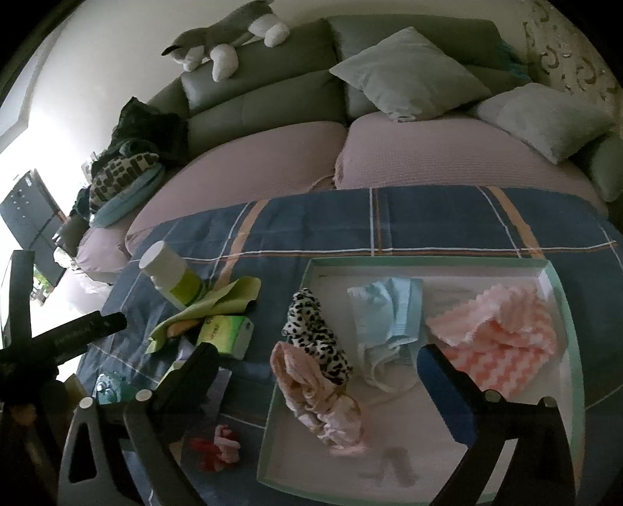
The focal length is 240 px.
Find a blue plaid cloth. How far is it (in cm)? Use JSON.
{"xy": [428, 218], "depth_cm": 30.0}
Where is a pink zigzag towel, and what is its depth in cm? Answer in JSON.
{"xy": [498, 339], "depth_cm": 15.5}
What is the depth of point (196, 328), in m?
0.270
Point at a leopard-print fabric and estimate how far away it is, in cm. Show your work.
Pixel: (315, 343)
Edge pixels: (291, 300), (334, 384)
Size in the image = √((334 − 291)² + (384 − 300)²) = 94 px
Real size ≈ 7.6 cm
Distance from the camera = focal length × real size ÷ size in the image = 240 × 7.6 ÷ 94 = 19.4 cm
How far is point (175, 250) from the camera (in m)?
0.408
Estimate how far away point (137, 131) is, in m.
0.772
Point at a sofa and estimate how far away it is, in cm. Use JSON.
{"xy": [273, 148], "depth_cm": 63.2}
